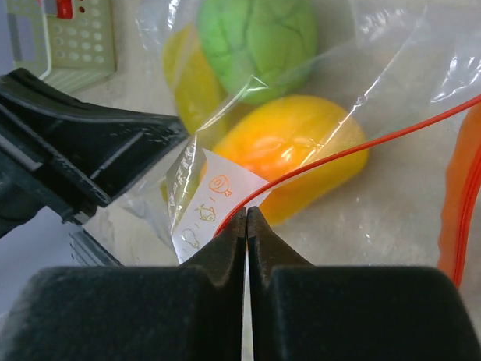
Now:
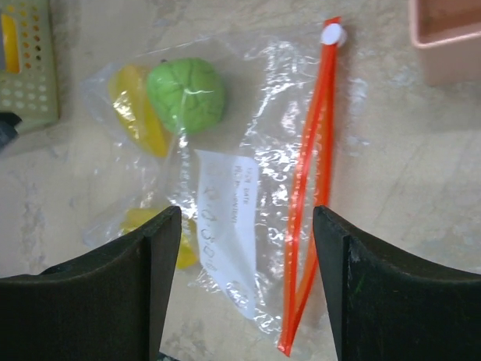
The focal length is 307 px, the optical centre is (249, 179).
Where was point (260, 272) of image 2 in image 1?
hidden
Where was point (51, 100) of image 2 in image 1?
[106, 49]
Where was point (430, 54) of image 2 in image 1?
out of view
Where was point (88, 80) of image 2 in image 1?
[141, 26]
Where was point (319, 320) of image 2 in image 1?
out of view
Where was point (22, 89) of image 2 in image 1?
[76, 37]
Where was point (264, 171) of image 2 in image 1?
hidden
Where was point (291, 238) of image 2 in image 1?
hidden
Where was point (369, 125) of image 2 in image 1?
out of view
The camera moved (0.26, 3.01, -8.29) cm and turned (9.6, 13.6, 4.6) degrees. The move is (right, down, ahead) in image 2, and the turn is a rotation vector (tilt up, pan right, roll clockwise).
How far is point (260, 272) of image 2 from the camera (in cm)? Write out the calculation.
Match in image 1: hidden, so can't triangulate
Depth by eye ≈ 29.0 cm
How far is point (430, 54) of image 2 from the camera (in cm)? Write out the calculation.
Match in image 1: out of view, so can't triangulate
Depth by eye ≈ 14.1 cm
